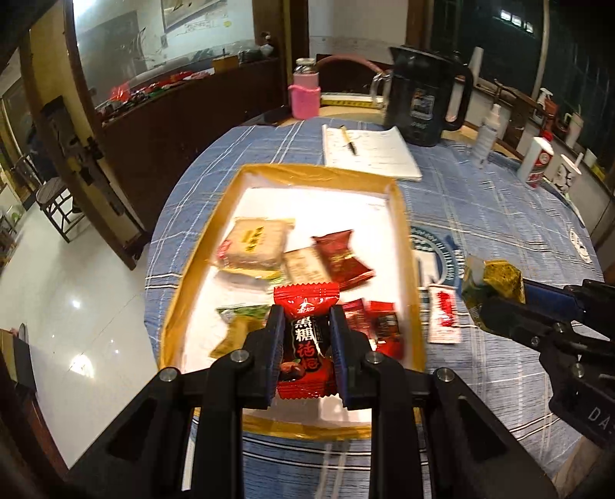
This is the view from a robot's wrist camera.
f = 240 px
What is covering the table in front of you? The table is covered with a blue checked cloth.
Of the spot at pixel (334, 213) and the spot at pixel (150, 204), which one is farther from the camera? spot at pixel (150, 204)
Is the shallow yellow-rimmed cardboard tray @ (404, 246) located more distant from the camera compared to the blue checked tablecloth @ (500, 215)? No
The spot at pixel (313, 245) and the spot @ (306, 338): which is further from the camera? spot at pixel (313, 245)
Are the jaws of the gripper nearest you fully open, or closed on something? They are closed on a red and black packet.
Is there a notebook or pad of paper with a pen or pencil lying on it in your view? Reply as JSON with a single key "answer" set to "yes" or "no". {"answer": "yes"}
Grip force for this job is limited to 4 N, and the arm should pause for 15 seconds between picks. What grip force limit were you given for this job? 4 N
